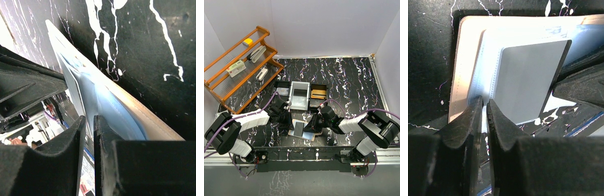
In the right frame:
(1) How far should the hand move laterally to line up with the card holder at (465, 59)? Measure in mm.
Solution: 11 to the left
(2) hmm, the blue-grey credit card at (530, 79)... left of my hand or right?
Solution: right
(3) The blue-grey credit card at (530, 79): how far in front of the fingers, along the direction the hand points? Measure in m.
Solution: 0.017
